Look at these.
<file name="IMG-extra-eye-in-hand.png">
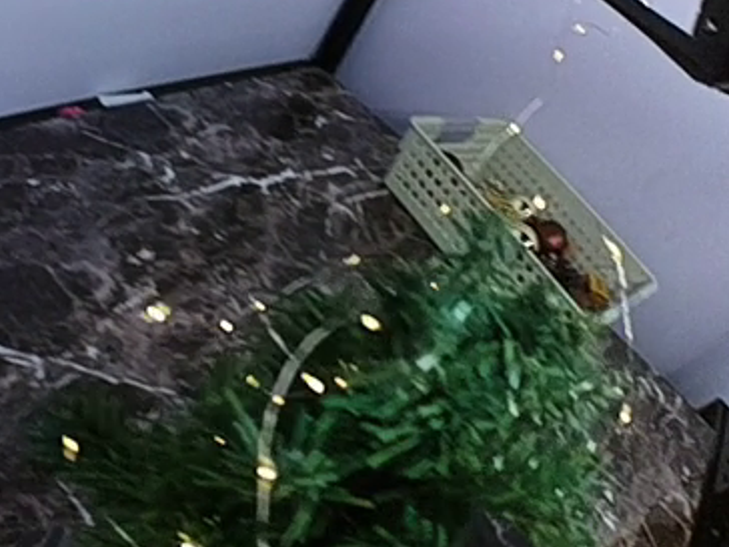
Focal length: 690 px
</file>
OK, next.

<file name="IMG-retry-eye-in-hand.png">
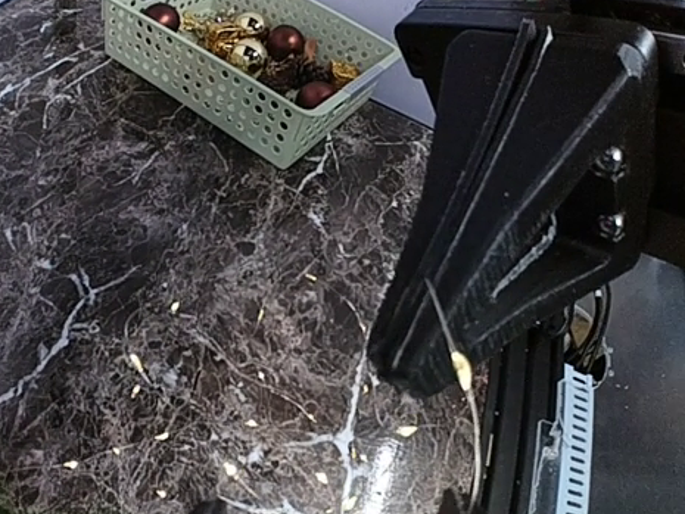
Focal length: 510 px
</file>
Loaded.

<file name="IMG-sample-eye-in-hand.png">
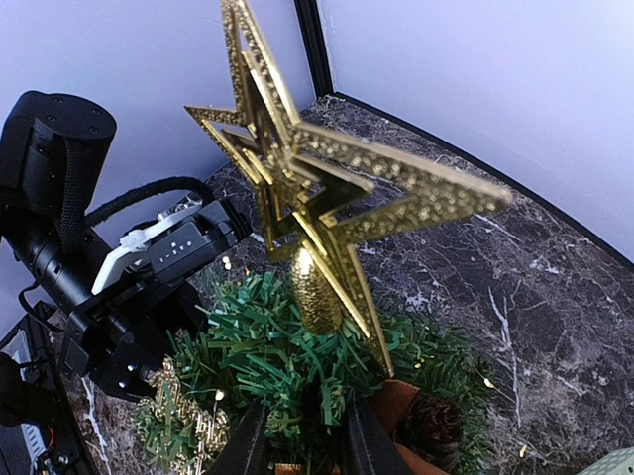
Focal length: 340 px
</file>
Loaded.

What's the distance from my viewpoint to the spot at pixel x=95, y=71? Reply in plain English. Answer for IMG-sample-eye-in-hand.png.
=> It's roughly 381 mm from the lens.
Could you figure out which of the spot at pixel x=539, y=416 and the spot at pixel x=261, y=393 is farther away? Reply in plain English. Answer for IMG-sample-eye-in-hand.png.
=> the spot at pixel x=539, y=416
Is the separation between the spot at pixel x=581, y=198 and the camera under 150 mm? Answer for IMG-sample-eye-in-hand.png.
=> no
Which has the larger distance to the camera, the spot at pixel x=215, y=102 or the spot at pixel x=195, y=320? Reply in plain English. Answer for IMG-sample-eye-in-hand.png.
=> The spot at pixel x=215, y=102 is further away.
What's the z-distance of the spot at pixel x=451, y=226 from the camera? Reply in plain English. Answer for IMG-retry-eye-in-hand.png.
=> The spot at pixel x=451, y=226 sits about 96 mm away.
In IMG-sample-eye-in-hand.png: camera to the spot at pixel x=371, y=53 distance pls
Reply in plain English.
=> Approximately 531 mm.
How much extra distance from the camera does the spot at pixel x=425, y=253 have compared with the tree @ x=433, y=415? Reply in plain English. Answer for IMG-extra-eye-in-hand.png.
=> 552 mm behind.
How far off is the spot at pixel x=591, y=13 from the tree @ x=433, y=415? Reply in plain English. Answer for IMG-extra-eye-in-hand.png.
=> About 744 mm, straight-line.
